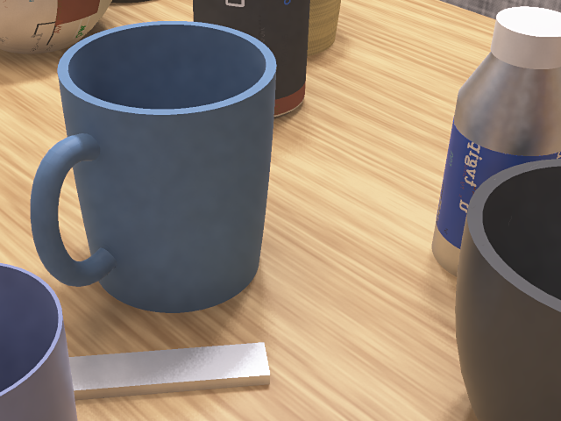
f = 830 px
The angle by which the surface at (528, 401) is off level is 81°.
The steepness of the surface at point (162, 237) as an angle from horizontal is 87°.
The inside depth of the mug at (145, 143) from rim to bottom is 0.093 m.
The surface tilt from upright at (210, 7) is 0°.
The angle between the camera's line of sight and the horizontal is 35°.
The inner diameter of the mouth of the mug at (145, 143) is 0.076 m.
